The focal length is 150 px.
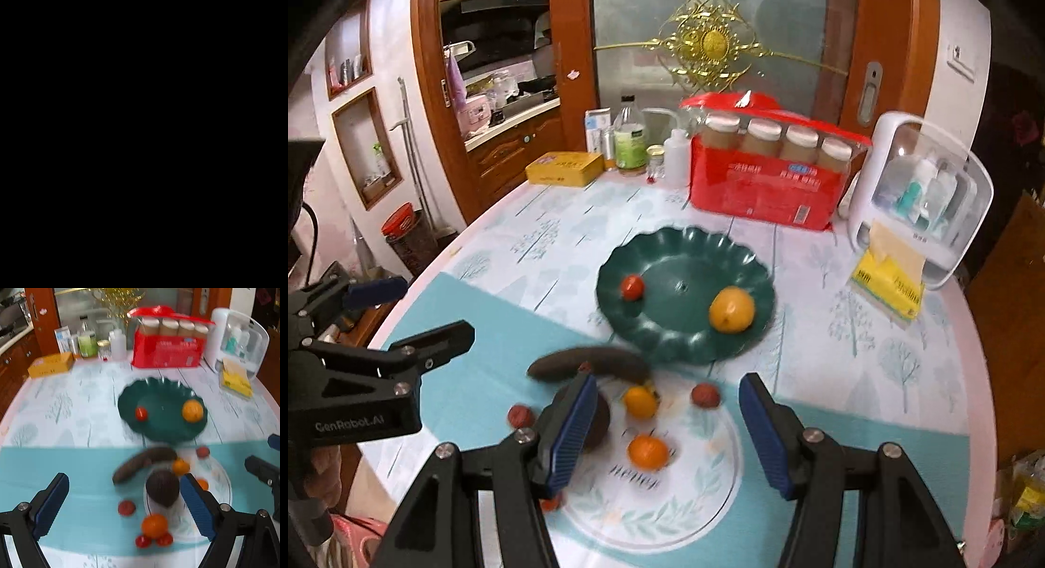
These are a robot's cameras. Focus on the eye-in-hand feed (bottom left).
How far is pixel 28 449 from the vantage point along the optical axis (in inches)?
12.26

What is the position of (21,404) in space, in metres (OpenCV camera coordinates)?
(-0.406, -0.087, 0.409)

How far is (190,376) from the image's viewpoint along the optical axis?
542 millimetres

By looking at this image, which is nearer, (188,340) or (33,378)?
(188,340)

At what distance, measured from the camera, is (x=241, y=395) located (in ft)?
1.580

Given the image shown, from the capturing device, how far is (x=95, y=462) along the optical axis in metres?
0.311

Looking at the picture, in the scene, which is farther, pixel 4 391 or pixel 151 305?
pixel 4 391

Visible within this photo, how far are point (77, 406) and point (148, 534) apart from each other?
370 mm

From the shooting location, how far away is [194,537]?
0.225 metres

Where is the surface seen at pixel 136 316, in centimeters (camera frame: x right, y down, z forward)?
(0.2, -33.9, 37.6)

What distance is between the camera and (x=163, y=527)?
211 mm

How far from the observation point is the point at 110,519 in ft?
0.792

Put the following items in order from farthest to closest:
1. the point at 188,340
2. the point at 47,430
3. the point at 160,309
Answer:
the point at 188,340 > the point at 160,309 > the point at 47,430

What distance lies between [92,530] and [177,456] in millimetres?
226

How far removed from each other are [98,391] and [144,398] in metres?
0.143

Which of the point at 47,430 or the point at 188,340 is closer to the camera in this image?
the point at 47,430

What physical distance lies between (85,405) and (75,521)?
1.006 feet

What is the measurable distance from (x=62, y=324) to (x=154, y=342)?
0.441 m

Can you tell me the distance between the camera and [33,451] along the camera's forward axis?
30.9cm

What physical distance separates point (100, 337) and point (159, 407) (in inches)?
16.20

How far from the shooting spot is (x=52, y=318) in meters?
0.463

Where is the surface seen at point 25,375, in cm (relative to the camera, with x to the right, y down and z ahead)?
(-129.0, -63.4, 132.3)

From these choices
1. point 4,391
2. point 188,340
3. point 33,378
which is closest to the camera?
point 188,340
